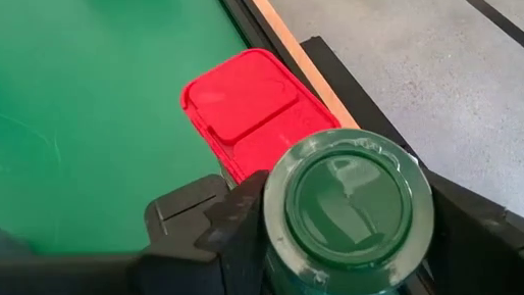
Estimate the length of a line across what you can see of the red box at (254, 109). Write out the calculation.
Physical size ≈ 4.8 cm
Opposite edges: (206, 140), (300, 81)
Size in the image = √((300 − 206)² + (140 − 81)²) = 111 px
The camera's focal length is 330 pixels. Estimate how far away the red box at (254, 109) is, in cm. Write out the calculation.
Depth = focal length × physical size / size in the image = 330 × 4.8 / 111 = 14.3 cm
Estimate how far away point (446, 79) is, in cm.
131.1
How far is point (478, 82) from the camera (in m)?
1.301
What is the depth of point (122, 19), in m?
0.288
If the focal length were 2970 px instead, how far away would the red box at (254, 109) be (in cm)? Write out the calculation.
Depth = focal length × physical size / size in the image = 2970 × 4.8 / 111 = 128.4 cm
